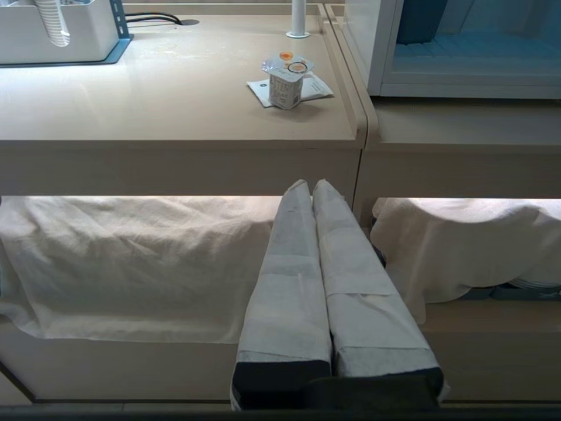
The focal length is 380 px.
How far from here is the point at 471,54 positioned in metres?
0.63

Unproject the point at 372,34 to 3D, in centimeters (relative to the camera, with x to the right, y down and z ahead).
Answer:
(13.4, -25.7, 55.7)

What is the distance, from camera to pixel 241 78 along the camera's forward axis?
0.69 meters

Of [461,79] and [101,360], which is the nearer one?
[461,79]

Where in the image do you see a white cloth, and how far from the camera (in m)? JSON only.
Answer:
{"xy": [125, 263], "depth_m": 0.841}

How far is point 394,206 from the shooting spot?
0.85 metres

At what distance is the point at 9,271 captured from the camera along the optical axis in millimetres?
846

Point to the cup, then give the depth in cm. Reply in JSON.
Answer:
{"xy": [287, 81], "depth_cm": 54.5}

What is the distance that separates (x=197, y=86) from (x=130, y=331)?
1.836 feet

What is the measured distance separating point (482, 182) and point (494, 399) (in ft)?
2.76

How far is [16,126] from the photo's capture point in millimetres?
551

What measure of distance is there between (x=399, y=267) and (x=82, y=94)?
741 mm

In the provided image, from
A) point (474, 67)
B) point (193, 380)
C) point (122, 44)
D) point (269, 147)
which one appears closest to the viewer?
point (269, 147)

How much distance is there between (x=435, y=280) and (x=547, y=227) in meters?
0.25

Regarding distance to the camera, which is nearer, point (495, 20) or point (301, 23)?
point (495, 20)

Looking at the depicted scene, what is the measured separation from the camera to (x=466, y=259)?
83.3 centimetres

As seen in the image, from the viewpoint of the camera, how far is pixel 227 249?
820 millimetres

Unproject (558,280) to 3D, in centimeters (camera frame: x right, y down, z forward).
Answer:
(64.0, 16.2, 86.8)

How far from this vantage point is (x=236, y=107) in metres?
0.60
